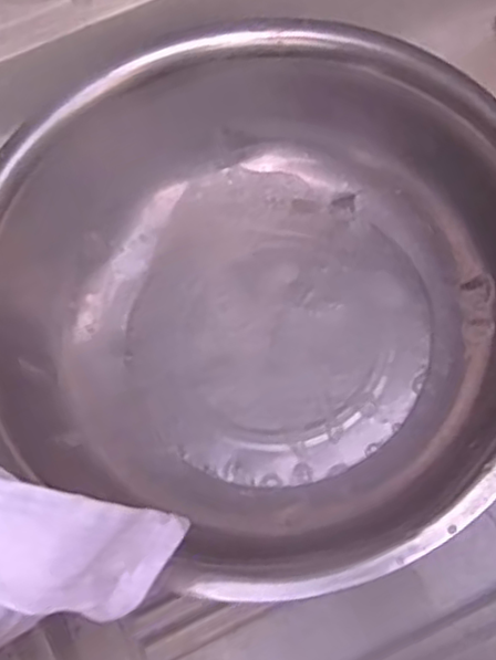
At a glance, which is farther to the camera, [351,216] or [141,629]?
[351,216]

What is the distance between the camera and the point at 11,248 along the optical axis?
20.11 inches

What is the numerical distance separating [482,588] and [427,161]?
0.28m

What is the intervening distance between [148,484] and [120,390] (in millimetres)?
75

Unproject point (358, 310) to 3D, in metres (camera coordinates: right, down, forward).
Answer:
(0.077, -0.014, 0.510)

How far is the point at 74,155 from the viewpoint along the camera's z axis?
541mm

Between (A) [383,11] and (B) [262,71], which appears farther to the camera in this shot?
(A) [383,11]

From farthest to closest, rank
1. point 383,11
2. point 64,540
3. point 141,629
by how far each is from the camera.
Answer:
point 383,11, point 141,629, point 64,540

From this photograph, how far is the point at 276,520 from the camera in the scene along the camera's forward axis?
0.44 m

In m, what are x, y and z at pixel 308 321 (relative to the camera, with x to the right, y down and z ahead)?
(0.042, -0.006, 0.512)

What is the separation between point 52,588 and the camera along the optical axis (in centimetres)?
27.6

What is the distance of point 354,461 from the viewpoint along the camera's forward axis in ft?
1.55

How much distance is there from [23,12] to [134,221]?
15.0 cm

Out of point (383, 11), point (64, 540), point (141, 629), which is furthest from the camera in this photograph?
point (383, 11)

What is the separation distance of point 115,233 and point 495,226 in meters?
0.26

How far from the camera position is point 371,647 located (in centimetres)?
42.9

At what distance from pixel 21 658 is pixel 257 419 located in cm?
19.1

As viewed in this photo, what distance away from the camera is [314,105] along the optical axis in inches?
21.07

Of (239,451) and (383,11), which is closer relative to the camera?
(239,451)

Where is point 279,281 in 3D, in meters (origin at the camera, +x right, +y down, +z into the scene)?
(0.023, -0.034, 0.521)

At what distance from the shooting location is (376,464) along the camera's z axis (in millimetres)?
467

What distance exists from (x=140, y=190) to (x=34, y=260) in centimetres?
8.8

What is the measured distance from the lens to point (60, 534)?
27.4cm
